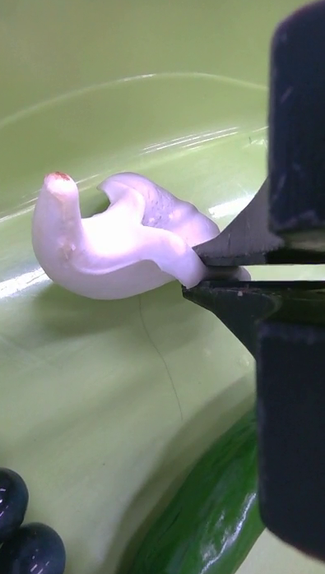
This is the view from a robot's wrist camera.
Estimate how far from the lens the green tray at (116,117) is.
0.158 m
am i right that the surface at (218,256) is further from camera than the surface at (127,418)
no
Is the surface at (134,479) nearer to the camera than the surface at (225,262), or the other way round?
the surface at (225,262)
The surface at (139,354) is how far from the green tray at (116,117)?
0.107 m
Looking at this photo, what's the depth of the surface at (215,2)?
0.141 m
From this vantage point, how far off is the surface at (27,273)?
0.145 m
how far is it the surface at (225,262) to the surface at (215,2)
0.117 m
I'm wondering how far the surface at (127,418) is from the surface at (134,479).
0.022 m
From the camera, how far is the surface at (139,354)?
0.151 m
